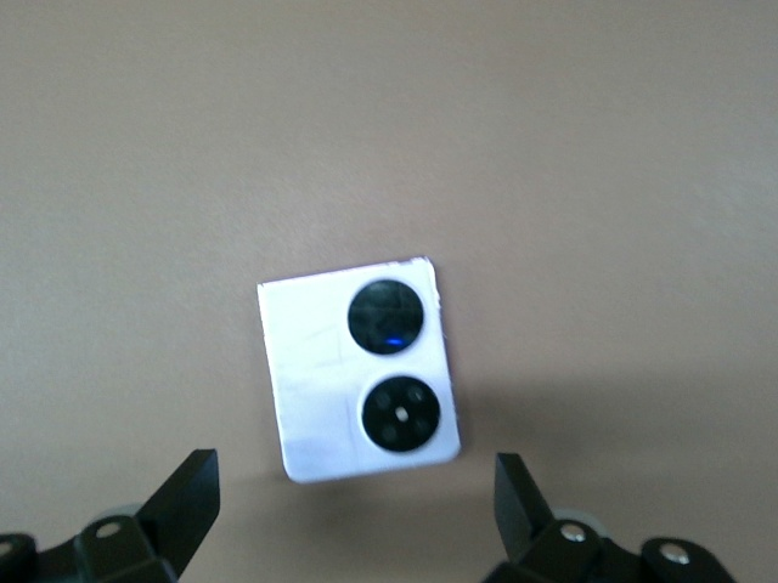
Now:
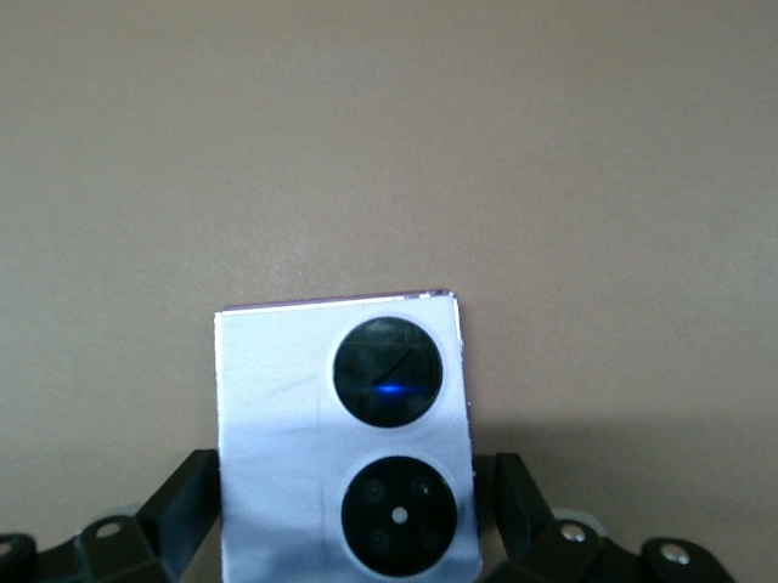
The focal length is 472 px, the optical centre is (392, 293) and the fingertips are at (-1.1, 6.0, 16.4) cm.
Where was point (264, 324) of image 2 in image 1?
[294, 290]
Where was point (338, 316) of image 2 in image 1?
[348, 281]
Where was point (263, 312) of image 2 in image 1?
[292, 282]
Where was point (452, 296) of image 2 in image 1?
[429, 261]
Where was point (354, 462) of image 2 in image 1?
[368, 381]
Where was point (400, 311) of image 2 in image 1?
[392, 274]
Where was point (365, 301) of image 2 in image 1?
[366, 269]
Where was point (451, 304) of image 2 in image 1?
[428, 266]
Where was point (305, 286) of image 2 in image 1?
[320, 260]
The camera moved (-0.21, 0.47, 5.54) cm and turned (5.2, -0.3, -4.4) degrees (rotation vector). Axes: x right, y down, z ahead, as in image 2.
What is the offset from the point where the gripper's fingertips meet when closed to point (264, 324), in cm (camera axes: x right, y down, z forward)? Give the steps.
In image 1: (294, 290)
Lens distortion: small
Without the rotation = (294, 290) rotated by (-5.2, 0.3, 4.4) degrees = (295, 325)
Parallax in x = 295 - 264 = 31 px
Pixels from centre = 295 - 392 = -97 px
Depth = (focal length * move right - pixels from centre * move ahead) / parallax = (472 * (-0.21) - (-97) * 5.54) / 31 = (-99.12 - (-537.38)) / 31 = 438.26 / 31 = 14.1 cm
Right of the camera = (x - centre x) * depth / focal length = (264 - 392) * 14.1 / 472 = -3.8 cm
Down from the camera = (y - centre y) * depth / focal length = (324 - 293) * 14.1 / 472 = 0.9 cm
From the fingertips = (right, down, depth) - fingertips = (-3.8, 0.9, 14.1) - (-1.1, 6.0, 16.4) = (-2.7, -5.1, -2.3) cm
Between the fingers? no
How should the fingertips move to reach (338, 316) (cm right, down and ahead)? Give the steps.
In image 1: (348, 281)
Lens distortion: small, but there's too little parallax to triangulate reliably
Depth ~ 14.4 cm
Right of the camera = (x - centre x) * depth / focal length = (338 - 392) * 14.4 / 472 = -1.6 cm
Down from the camera = (y - centre y) * depth / focal length = (316 - 293) * 14.4 / 472 = 0.7 cm
From the fingertips = (right, down, depth) - fingertips = (-1.6, 0.7, 14.4) - (-1.1, 6.0, 16.4) = (-0.5, -5.3, -2.0) cm
Between the fingers? no
